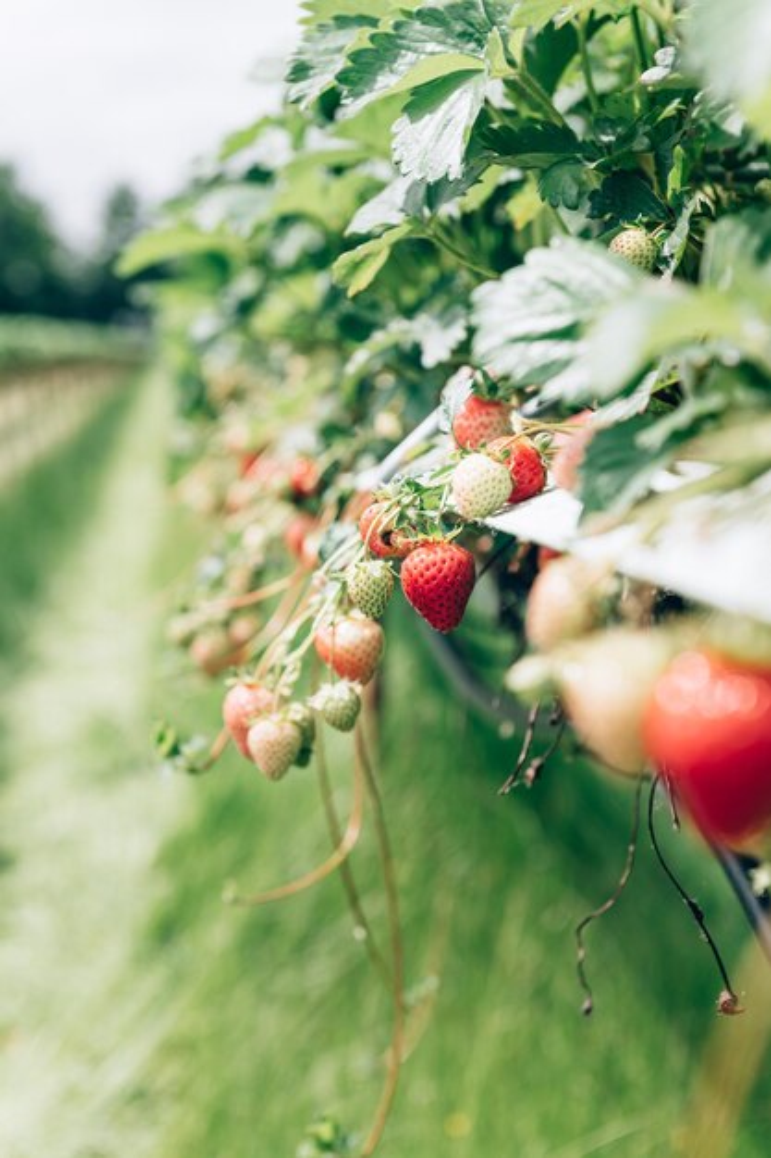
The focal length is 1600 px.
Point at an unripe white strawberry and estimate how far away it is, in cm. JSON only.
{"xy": [612, 690], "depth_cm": 44.8}
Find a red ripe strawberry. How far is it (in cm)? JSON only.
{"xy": [439, 583], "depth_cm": 60.1}
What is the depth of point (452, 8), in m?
0.60
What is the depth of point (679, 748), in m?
0.44
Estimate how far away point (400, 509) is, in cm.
60.9
